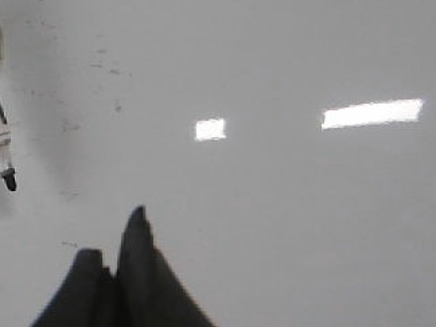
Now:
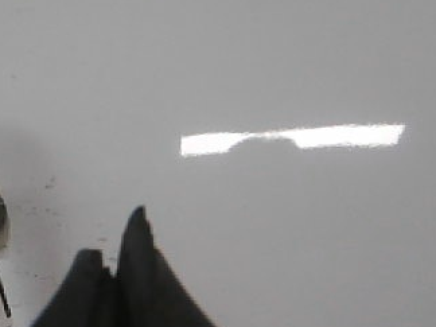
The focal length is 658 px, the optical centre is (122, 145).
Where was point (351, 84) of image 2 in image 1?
out of view
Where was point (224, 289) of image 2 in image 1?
[233, 97]
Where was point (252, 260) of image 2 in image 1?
[263, 64]
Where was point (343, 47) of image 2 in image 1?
out of view
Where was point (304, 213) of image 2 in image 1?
[318, 11]
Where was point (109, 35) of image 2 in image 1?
out of view
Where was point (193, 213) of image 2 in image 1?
[197, 18]
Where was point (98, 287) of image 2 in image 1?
on the gripper
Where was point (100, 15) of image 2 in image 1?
out of view
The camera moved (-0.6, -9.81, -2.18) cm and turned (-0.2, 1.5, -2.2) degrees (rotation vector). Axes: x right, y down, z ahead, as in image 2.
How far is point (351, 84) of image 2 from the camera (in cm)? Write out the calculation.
Same point in image 1: out of view, so can't triangulate
Estimated depth ≈ 34.9 cm
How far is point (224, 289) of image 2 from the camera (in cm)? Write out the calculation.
Same point in image 1: (233, 97)
Lens distortion: small
With the camera's turn undone = (233, 97) rotated by (0.2, -1.5, 2.2) degrees = (217, 99)
Disparity in y = 99 - 289 = -190 px
Pixels from centre = 99 - 145 = -46 px
Depth = (focal length * move down - pixels from centre * move ahead) / disparity = (658 * (-9.81) - (-46) * (-2.18)) / (-190) = (-6454.98 - 100.28) / (-190) = -6555.26 / (-190) = 34.5 cm
